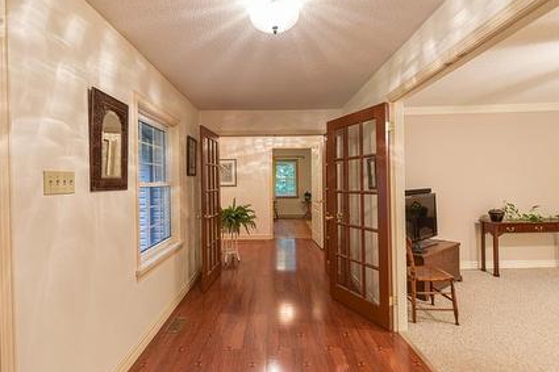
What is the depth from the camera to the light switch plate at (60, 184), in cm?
161.7
